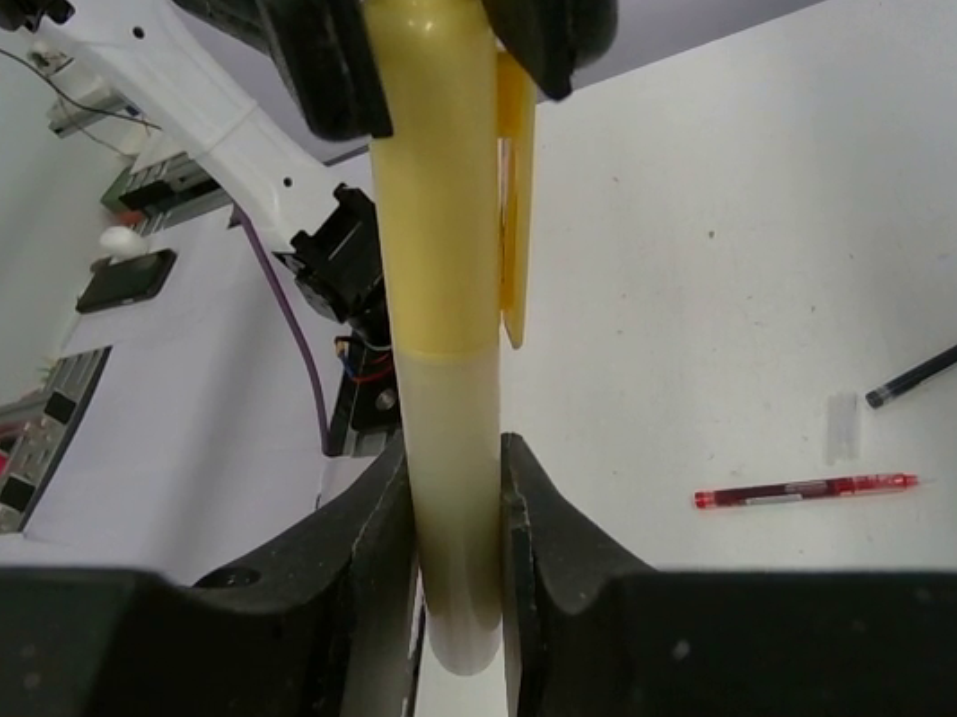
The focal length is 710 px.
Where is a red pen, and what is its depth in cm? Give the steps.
Position in the image: (891, 482)
Edges: (695, 501), (918, 479)
Size in the image = sqrt((918 - 695)^2 + (501 - 479)^2) = 224 px
True size ≈ 11.7 cm
Depth = focal length * true size / size in the image = 710 * 11.7 / 224 = 37.1 cm
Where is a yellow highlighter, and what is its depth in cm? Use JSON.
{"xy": [451, 257], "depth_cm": 8.1}
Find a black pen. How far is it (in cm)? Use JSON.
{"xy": [895, 387], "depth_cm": 39.8}
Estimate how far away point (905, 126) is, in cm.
50.7
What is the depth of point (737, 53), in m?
0.64
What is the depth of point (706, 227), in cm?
53.9
